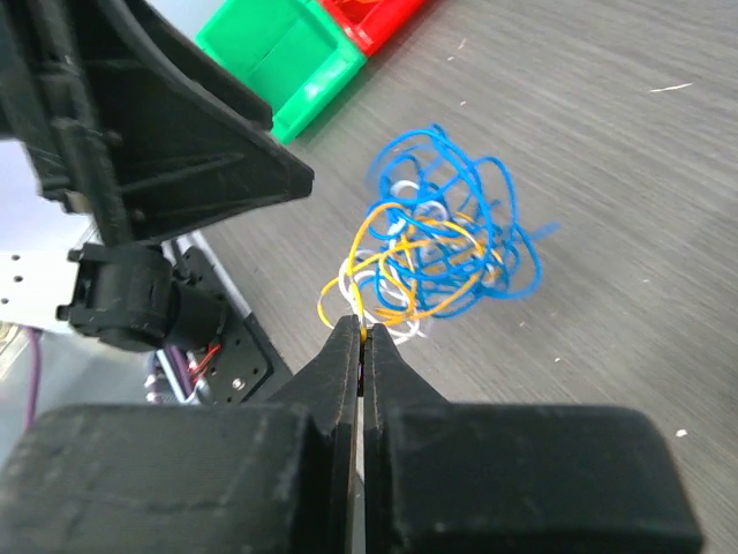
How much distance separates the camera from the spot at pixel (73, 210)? 0.165 m.
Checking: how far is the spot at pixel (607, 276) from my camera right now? 0.311 m.
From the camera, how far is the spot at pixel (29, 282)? 0.340 m.
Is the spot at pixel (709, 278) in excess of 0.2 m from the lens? Yes.
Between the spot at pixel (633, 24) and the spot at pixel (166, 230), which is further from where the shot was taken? The spot at pixel (633, 24).
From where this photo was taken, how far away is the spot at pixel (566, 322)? 0.315 m.
